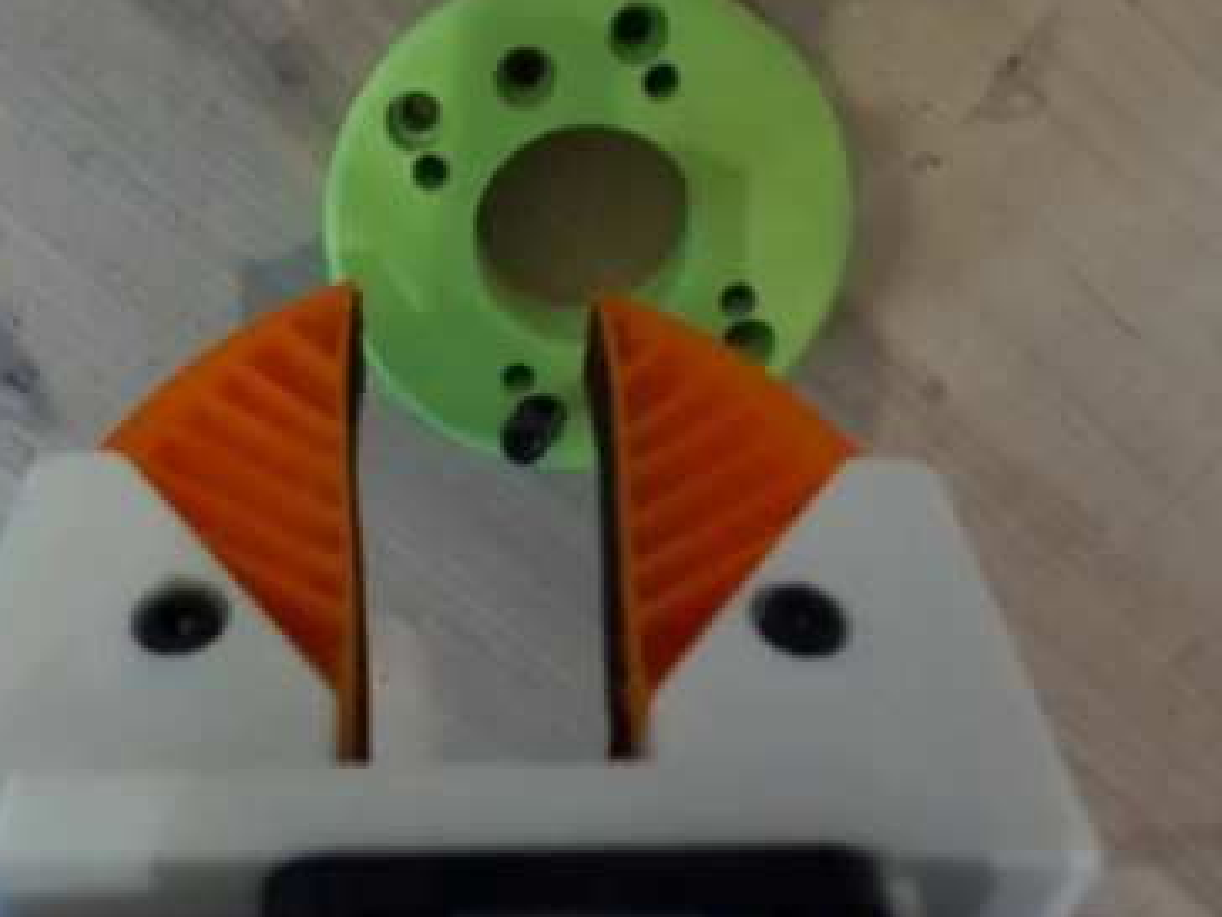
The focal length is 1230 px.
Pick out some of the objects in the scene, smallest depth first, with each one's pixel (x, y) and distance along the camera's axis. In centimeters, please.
black screw: [797, 619]; 9.7 cm
black screw: [179, 616]; 9.9 cm
black screw: [532, 424]; 20.8 cm

